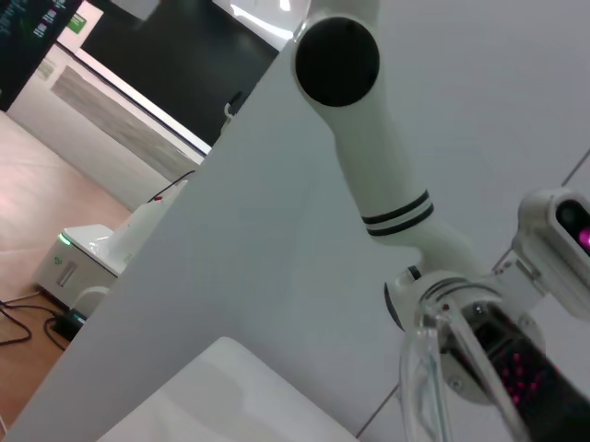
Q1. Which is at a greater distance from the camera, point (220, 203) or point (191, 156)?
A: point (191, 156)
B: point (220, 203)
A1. A

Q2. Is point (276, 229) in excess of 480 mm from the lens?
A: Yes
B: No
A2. A

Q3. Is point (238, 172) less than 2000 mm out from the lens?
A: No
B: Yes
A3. B

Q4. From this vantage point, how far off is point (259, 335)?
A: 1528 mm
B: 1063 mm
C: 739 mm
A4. C

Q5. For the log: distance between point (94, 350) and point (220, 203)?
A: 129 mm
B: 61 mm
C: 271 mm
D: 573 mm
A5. C

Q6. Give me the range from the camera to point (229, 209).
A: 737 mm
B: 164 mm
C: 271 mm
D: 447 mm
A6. A

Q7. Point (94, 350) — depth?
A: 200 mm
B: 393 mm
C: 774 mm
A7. C

